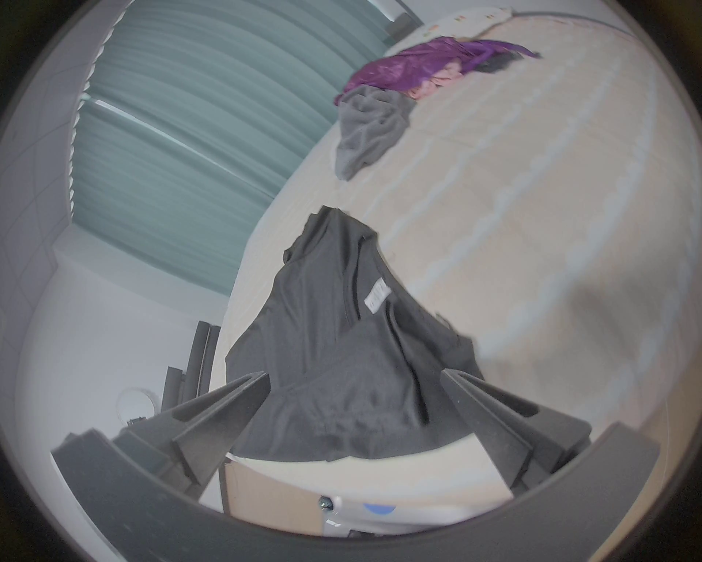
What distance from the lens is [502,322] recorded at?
0.105 meters

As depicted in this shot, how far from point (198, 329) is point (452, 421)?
8.569 ft

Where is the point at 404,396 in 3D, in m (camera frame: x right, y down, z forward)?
(0.041, 0.090, 0.130)

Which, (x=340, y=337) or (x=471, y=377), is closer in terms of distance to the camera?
(x=471, y=377)

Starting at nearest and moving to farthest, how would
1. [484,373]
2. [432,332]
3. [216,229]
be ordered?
[484,373], [432,332], [216,229]

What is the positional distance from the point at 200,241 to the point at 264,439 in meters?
2.202

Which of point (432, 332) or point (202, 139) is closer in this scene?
point (432, 332)

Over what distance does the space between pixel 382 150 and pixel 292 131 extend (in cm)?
132.6

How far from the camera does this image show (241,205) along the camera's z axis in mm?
1522

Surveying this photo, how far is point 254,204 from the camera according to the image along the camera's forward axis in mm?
1541

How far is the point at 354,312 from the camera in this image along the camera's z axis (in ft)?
0.678

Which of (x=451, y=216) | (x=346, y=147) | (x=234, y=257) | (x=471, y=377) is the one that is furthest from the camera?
(x=234, y=257)

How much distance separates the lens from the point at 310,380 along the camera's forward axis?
21.6cm

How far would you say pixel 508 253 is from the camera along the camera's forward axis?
116 millimetres

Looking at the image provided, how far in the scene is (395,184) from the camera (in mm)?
247

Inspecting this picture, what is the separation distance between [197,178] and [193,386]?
79.77 inches

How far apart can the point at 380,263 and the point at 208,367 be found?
240.3 cm

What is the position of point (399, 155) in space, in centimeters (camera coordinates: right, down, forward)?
(7.9, -20.4, 27.0)

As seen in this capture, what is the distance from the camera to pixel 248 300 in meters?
0.617

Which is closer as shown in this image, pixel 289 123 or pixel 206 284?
pixel 289 123

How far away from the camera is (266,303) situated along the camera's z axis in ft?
1.364

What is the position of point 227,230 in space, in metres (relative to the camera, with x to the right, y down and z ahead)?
(-1.255, -0.512, 1.683)

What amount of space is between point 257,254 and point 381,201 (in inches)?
28.19
